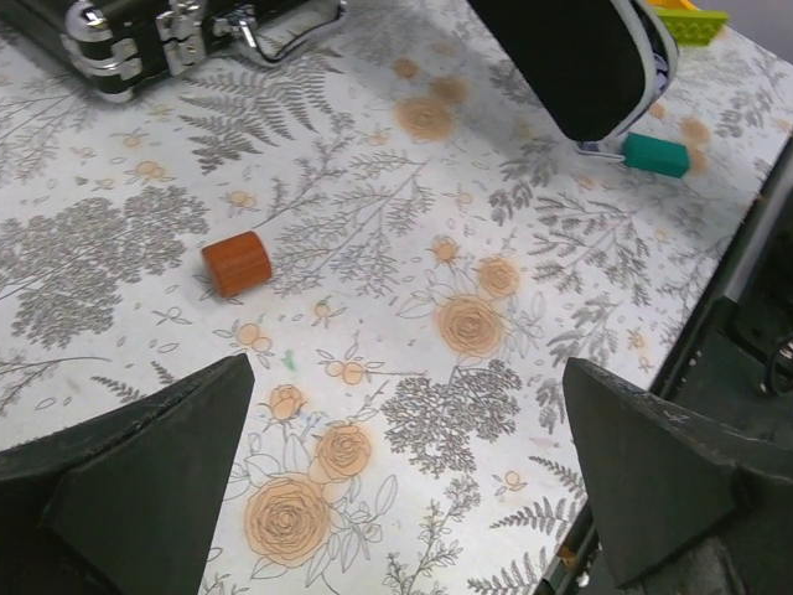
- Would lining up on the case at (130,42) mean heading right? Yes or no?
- No.
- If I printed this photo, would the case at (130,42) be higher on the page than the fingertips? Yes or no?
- Yes.
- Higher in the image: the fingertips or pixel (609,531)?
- The fingertips.
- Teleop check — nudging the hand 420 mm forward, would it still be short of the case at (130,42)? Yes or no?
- No.
